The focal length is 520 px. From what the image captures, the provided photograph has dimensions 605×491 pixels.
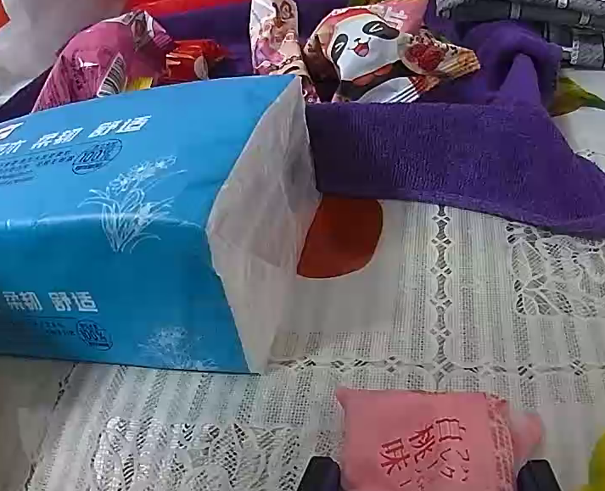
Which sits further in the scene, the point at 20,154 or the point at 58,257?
the point at 20,154

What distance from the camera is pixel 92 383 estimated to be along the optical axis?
6.29 inches

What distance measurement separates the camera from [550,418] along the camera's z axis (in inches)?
4.73

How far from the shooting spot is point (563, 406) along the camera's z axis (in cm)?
12.2

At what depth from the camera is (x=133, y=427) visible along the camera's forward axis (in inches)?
5.65

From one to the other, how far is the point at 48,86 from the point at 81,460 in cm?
20.5

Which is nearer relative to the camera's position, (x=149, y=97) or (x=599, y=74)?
(x=149, y=97)

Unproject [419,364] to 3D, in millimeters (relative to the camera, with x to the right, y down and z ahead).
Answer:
(33, 34, 143)

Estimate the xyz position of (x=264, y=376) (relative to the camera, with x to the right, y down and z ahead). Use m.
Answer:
(-0.012, 0.038, 0.150)

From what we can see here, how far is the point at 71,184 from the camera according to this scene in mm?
140

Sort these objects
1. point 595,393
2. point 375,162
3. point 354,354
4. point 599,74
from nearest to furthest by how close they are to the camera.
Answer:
point 595,393, point 354,354, point 375,162, point 599,74

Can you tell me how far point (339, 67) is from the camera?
0.220 m

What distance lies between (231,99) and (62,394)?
109 millimetres

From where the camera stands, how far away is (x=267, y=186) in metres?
0.156

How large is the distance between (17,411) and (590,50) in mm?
347

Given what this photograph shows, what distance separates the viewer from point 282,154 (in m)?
0.166

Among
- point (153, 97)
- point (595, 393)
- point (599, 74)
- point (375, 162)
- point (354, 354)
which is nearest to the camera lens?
point (595, 393)

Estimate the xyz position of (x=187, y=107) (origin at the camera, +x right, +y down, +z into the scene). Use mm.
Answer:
(-38, -44, 161)

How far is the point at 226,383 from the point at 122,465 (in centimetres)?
4.0

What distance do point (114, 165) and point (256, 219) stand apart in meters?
0.044

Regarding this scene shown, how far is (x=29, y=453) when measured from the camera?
0.143 metres

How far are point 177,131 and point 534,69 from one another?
164 millimetres

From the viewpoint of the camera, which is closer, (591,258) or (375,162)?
(591,258)
